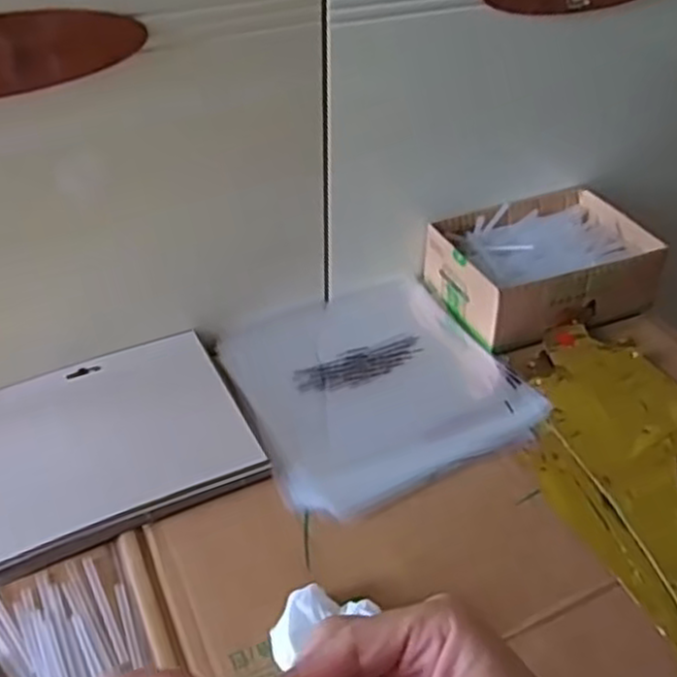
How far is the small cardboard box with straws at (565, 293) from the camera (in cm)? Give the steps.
Opposite edges: (435, 296), (661, 240)
True span ≈ 21.9 cm
Apparent span = sqrt((661 - 435)^2 + (296 - 240)^2) = 233 px
Focal length ≈ 750 px
Depth = focal length * true span / apparent span = 750 * 21.9 / 233 = 70.5 cm
